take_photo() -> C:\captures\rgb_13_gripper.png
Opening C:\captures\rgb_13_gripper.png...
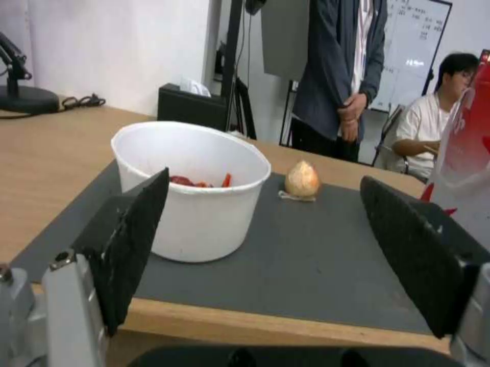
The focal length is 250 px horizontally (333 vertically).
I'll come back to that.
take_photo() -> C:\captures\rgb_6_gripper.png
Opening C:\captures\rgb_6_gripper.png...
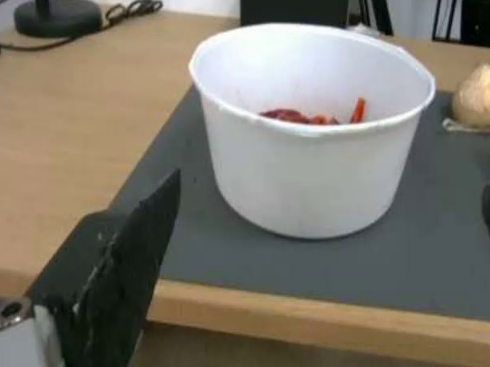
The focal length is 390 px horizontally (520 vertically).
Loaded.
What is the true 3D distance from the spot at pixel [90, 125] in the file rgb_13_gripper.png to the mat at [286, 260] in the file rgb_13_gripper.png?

22.9 inches

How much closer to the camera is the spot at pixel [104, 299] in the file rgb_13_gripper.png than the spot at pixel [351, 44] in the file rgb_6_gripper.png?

14.7 inches

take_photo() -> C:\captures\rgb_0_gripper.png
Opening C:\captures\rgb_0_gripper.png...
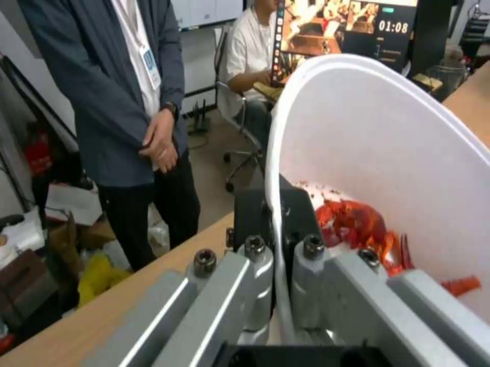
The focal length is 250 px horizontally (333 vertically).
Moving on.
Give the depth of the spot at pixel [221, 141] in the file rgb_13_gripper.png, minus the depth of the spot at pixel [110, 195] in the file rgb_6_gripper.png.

3.0 inches

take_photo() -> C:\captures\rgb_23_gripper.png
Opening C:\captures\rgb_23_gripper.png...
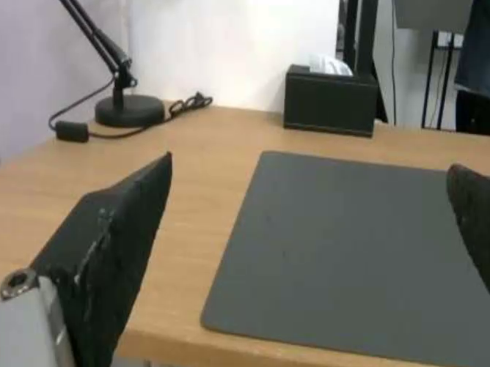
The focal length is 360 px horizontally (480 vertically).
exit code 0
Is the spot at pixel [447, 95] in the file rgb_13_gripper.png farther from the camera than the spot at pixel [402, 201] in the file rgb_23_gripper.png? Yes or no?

yes

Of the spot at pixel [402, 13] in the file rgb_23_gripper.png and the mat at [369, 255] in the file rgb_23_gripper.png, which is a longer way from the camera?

the spot at pixel [402, 13] in the file rgb_23_gripper.png

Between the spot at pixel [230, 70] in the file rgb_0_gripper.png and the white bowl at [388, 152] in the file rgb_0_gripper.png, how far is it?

67.3 inches

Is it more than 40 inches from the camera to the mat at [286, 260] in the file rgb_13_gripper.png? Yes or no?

no

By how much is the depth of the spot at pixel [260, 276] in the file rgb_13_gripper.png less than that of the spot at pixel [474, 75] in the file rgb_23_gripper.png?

30.4 inches

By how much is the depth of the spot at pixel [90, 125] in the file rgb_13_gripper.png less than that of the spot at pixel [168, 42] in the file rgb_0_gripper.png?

10.6 inches

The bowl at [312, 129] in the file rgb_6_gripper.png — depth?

10.8 inches

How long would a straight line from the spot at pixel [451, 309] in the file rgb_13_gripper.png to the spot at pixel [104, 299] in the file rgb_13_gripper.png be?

4.3 inches

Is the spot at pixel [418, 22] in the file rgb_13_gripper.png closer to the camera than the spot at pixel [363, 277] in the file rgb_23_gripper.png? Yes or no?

no

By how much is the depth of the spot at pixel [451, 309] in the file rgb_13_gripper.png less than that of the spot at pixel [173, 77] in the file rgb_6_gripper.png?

21.3 inches

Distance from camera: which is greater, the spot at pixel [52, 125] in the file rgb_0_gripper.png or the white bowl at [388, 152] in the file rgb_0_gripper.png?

the spot at pixel [52, 125] in the file rgb_0_gripper.png

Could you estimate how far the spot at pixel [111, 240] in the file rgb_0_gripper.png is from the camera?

63.1 inches

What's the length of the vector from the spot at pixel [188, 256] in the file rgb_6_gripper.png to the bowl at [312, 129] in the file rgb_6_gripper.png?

5.2 inches

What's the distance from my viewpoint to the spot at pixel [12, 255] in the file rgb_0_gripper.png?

33.5 inches

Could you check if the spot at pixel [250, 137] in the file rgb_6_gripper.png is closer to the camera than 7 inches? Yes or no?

no

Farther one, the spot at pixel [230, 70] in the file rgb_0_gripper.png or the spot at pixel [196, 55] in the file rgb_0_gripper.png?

the spot at pixel [196, 55] in the file rgb_0_gripper.png

